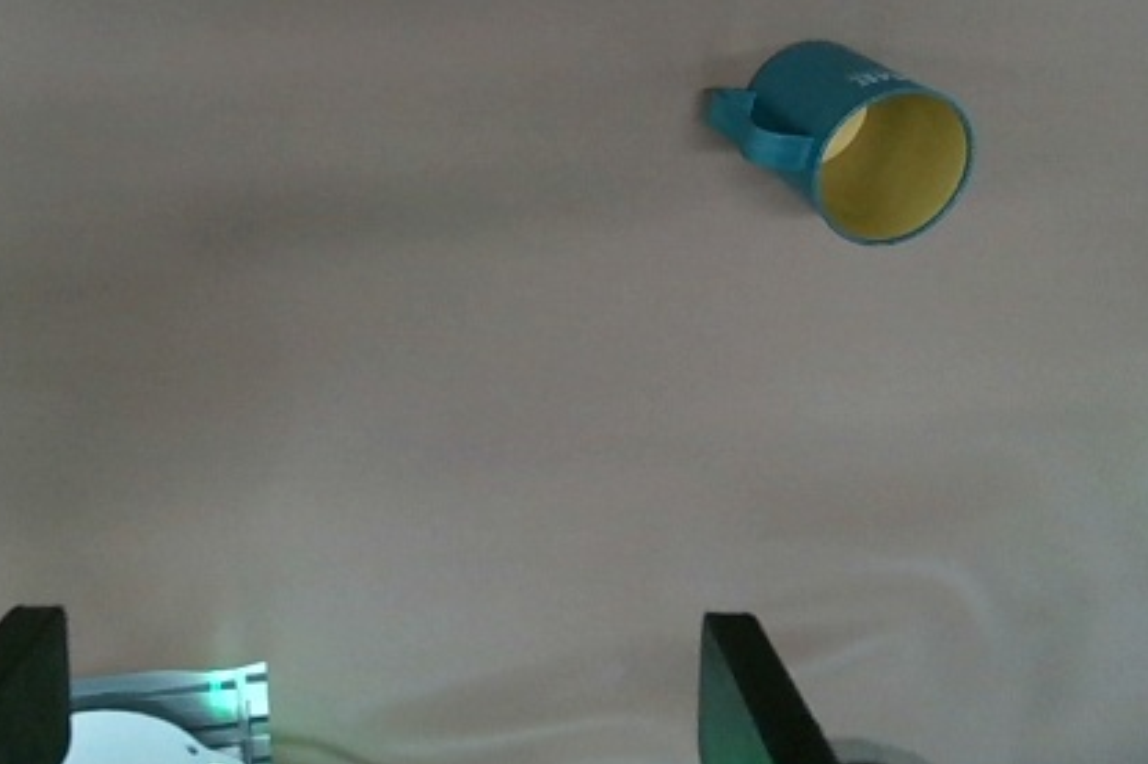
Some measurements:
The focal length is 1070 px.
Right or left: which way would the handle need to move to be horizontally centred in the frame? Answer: Left.
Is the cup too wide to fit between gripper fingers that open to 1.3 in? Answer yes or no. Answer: Yes.
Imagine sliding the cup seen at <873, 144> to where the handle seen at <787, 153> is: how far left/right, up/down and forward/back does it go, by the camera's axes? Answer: Left 2.2 in, then down 0.3 in, then back 1.5 in.
